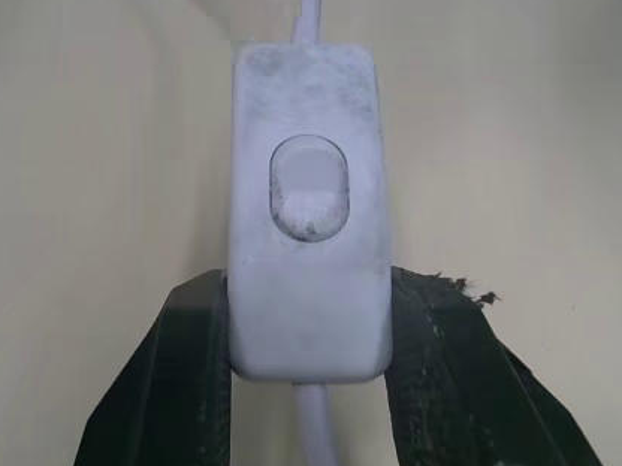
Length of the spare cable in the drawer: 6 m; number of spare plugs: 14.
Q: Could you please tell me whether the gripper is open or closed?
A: The gripper is partly closed, with an object between its fingers.
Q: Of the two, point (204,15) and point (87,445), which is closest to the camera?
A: Point (87,445)
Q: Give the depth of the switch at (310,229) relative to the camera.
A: About 3.2 inches
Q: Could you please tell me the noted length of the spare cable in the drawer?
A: 6 m
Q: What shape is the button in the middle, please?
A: A rounded oval
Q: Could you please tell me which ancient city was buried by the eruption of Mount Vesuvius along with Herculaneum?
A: Pompeii
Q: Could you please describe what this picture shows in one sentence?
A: A white inline cord switch sits between two dark gripper fingers, above a plain pale surface.
